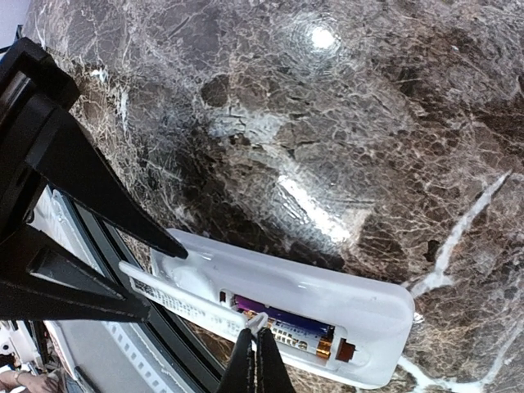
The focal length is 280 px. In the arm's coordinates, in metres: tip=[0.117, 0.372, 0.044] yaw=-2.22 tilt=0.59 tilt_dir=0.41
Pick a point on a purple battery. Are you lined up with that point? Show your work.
Purple battery: at (244, 303)
Where the gripper would land: (272, 321)
Gap right in the image: about -0.014 m
Gap up in the image: about 0.004 m
Image right, in the arm's axes = (cos(yaw), sin(yaw)) = (cos(-2.22), sin(-2.22)) = (-0.605, -0.797)
Image up, in the arm's axes = (-sin(yaw), cos(yaw)) = (0.797, -0.605)
Move = gap right * image right + gap up * image up = -0.014 * (-0.605, -0.797) + 0.004 * (0.797, -0.605) = (0.012, 0.009) m
Target = tip + move = (0.117, 0.372) + (0.012, 0.009) = (0.129, 0.381) m
Distance to move = sqrt(0.012^2 + 0.009^2) = 0.015 m
Lined up (within 0.02 m)? 0.015 < 0.02, so yes
